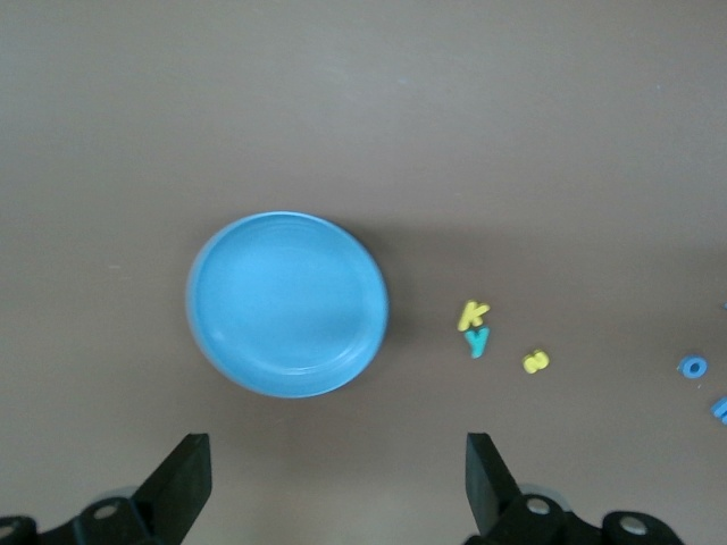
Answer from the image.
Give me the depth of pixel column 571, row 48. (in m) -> 0.393 m
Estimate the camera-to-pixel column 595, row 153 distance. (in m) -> 0.418 m
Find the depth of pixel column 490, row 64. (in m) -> 0.399 m
